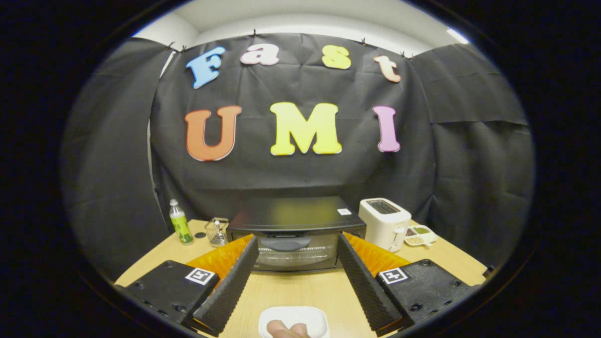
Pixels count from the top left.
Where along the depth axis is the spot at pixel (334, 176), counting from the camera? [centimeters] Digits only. 76.4
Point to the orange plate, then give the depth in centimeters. not in this picture
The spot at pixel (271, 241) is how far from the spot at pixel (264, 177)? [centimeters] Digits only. 44.8
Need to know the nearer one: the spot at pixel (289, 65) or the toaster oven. toaster oven
